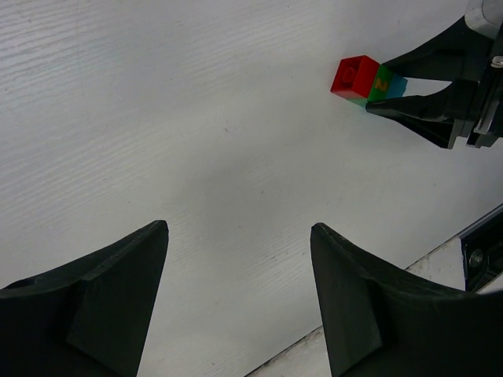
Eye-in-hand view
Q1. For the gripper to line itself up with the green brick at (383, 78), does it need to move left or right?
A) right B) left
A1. A

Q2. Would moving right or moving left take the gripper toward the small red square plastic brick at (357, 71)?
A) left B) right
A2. B

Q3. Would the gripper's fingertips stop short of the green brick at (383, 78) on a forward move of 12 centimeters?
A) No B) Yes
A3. B

